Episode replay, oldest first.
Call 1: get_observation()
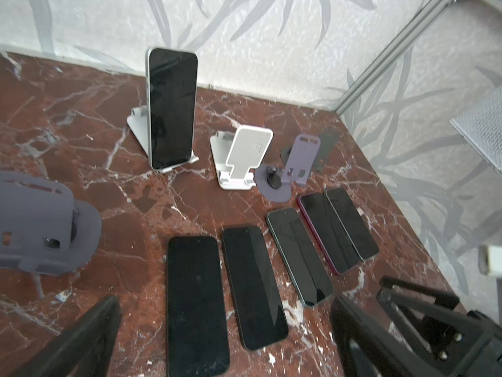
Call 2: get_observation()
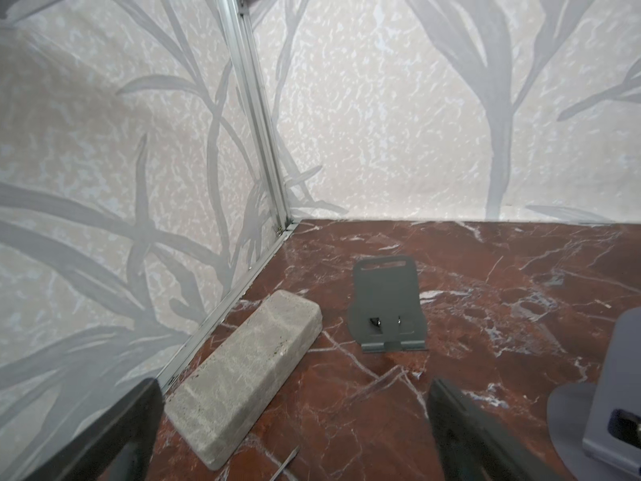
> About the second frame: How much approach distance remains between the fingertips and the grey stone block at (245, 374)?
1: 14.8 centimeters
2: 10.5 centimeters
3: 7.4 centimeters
2
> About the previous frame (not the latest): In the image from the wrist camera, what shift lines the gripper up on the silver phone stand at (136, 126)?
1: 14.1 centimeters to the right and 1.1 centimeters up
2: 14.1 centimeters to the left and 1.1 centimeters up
2
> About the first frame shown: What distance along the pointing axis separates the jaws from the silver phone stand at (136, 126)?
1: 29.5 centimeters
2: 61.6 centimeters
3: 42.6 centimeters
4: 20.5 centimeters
1
